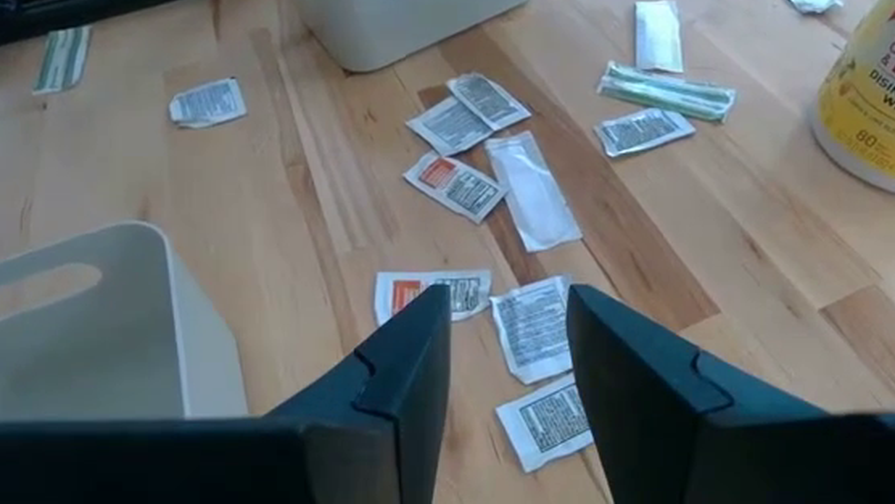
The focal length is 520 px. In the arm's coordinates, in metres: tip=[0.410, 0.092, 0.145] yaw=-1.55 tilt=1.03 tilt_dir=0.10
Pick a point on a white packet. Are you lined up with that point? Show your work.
White packet: pixel (530, 326)
Spot straight below the gripper: (535, 468)
Offset right in the image ≈ 0.002 m
Offset up in the image ≈ 0.068 m
Image right, in the arm's axes = (cos(yaw), sin(yaw)) = (cos(-1.55), sin(-1.55)) = (0.021, -1.000)
Image up, in the arm's axes = (-sin(yaw), cos(yaw)) = (1.000, 0.021)
Move = offset right · image right + offset up · image up = 0.002 · (0.021, -1.000) + 0.068 · (1.000, 0.021) = (0.068, -0.001) m
Target = tip + move = (0.410, 0.092) + (0.068, -0.001) = (0.478, 0.091) m
Length of the move = √(0.068² + (-0.001)²) = 0.068 m
Lined up (within 0.02 m)? 0.068 ≥ 0.02, so no
